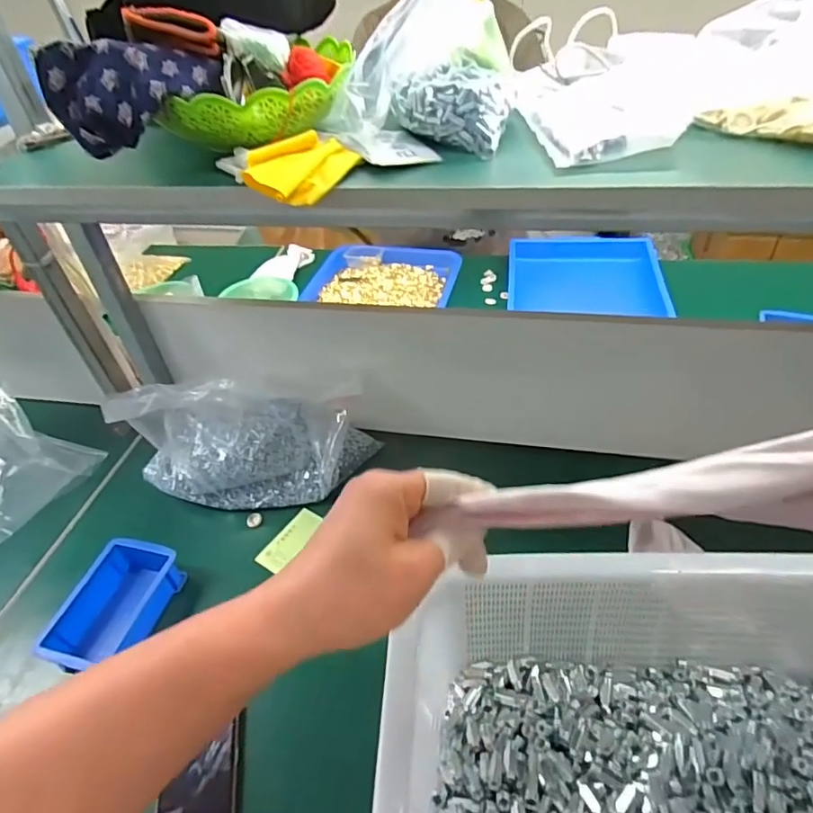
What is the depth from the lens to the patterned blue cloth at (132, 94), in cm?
42.5
